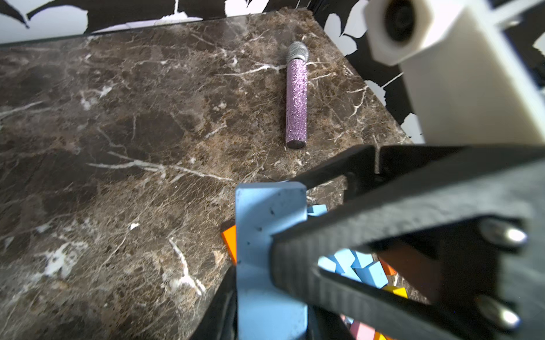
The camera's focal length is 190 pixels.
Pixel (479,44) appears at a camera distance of 7.2cm.
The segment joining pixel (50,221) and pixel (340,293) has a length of 27.5cm.
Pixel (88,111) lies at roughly 23.7cm from the camera.
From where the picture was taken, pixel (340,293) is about 6.4cm away.
